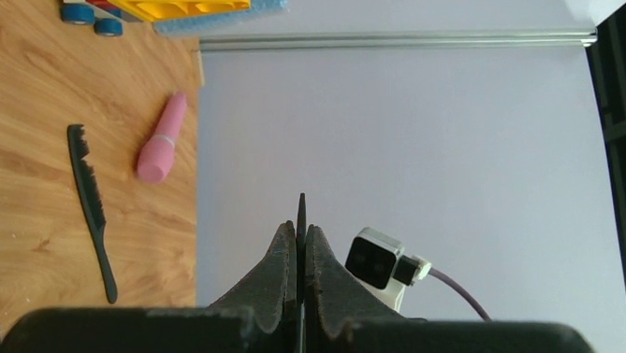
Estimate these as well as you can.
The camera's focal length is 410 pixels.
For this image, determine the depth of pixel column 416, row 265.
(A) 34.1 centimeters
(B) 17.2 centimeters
A
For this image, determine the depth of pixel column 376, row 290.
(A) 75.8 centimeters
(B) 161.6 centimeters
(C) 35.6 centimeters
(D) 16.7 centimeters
C
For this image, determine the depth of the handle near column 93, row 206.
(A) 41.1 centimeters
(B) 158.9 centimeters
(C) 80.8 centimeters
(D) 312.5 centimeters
A
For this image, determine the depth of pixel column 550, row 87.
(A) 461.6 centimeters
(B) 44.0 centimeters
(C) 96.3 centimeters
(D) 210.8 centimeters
C
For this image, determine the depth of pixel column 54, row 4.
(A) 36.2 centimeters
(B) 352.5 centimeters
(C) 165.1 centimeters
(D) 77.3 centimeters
A
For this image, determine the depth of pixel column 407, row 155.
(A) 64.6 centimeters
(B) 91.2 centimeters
B
